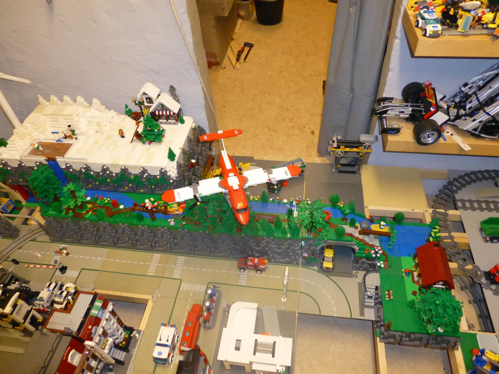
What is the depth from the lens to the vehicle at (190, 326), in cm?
115.3
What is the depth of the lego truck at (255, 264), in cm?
130.8
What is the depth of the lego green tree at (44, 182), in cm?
133.4
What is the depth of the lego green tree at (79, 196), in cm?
132.2
